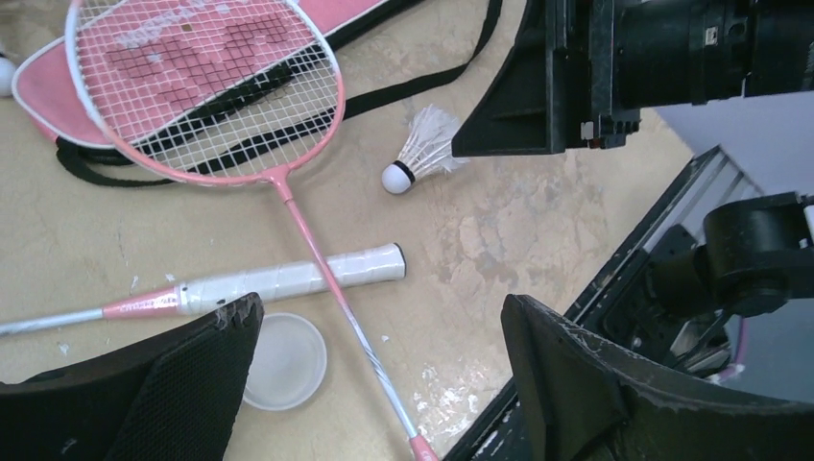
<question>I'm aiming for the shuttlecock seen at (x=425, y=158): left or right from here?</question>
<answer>right</answer>
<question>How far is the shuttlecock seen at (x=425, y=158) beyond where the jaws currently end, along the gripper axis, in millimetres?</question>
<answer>231 mm</answer>
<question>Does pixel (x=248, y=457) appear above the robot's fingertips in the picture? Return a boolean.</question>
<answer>false</answer>
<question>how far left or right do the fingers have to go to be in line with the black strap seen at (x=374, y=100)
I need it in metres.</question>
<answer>left by 0.030 m</answer>
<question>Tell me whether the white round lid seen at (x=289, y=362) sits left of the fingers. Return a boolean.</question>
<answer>true</answer>
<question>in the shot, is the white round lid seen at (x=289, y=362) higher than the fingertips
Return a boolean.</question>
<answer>false</answer>
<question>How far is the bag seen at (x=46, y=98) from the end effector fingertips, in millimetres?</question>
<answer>315 mm</answer>
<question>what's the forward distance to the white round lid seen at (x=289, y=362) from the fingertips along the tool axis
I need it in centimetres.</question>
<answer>5.0 cm</answer>
